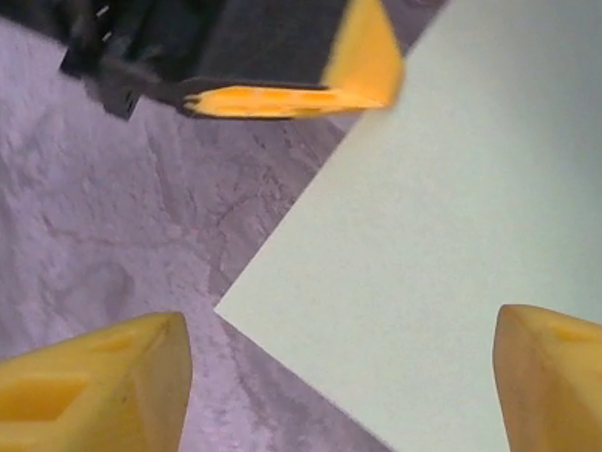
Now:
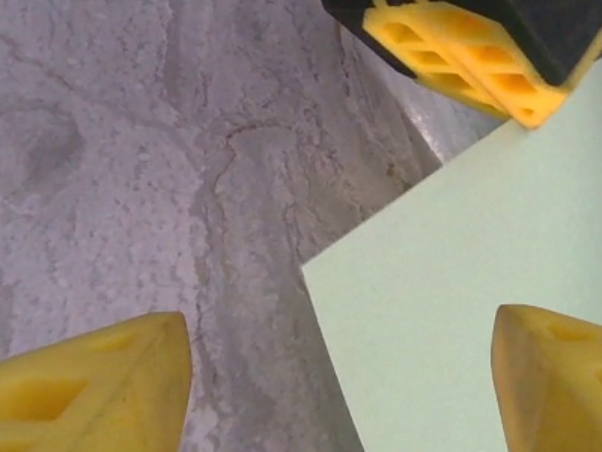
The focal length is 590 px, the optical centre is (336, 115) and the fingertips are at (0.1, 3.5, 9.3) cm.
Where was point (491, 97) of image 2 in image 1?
[330, 107]
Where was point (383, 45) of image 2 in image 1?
[241, 115]
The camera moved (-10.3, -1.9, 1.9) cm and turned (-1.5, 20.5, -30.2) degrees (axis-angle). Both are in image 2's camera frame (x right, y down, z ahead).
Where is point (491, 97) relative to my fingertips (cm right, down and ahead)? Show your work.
Same point in image 1: (330, 107)
Lens distortion: small
With the camera's turn undone = (330, 107) rotated by (1.5, -20.5, 30.2) degrees = (129, 32)
Disparity in x = 129 - 491 = -362 px
Pixels from centre = 129 - 336 = -207 px
Depth = (focal length × move right - pixels from centre × move ahead) / disparity = (590 × (-10.3) - (-207) × 1.9) / (-362) = (-6077 - (-393.3)) / (-362) = -5683.7 / (-362) = 15.7 cm
Right of the camera = (x - centre x) × depth / focal length = (491 - 336) × 15.7 / 590 = 4.1 cm
Down from the camera = (y - centre y) × depth / focal length = (97 - 115) × 15.7 / 590 = -0.5 cm
From the fingertips = (right, down, depth) - fingertips = (4.1, -0.5, 15.7) - (0.1, 3.5, 9.3) = (4.0, -4.0, 6.4) cm
Is that point where the fingertips would close? no
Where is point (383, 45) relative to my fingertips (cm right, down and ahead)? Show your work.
Same point in image 1: (241, 115)
Lens distortion: small
With the camera's turn undone = (241, 115) rotated by (1.5, -20.5, 30.2) degrees = (31, -15)
Disparity in x = 31 - 383 = -352 px
Pixels from centre = 31 - 336 = -305 px
Depth = (focal length × move right - pixels from centre × move ahead) / disparity = (590 × (-10.3) - (-305) × 1.9) / (-352) = (-6077 - (-579.5)) / (-352) = -5497.5 / (-352) = 15.6 cm
Right of the camera = (x - centre x) × depth / focal length = (383 - 336) × 15.6 / 590 = 1.2 cm
Down from the camera = (y - centre y) × depth / focal length = (45 - 115) × 15.6 / 590 = -1.9 cm
From the fingertips = (right, down, depth) - fingertips = (1.2, -1.9, 15.6) - (0.1, 3.5, 9.3) = (1.1, -5.4, 6.3) cm
Is that point where the fingertips would close? no
